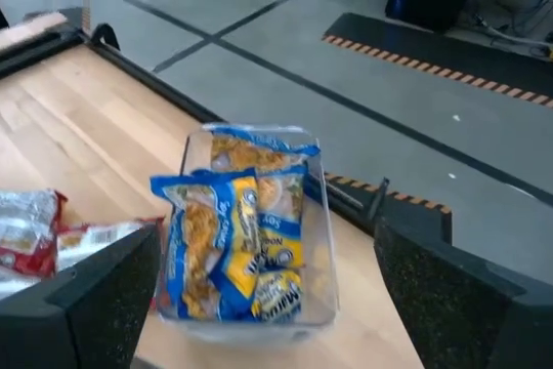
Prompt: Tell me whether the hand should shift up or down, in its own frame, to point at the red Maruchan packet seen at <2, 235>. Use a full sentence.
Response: In the gripper frame, the vertical direction toward the red Maruchan packet seen at <2, 235> is down.

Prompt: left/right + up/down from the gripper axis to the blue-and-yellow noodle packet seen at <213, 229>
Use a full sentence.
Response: To line the gripper up with the blue-and-yellow noodle packet seen at <213, 229> in its own frame, it should move 3.2 cm left and 8.9 cm down.

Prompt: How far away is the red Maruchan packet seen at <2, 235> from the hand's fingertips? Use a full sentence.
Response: The distance from the fingertips to the red Maruchan packet seen at <2, 235> is 40.1 cm.

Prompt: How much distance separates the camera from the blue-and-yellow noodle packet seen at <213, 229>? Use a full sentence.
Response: The blue-and-yellow noodle packet seen at <213, 229> is at a depth of 30.2 cm.

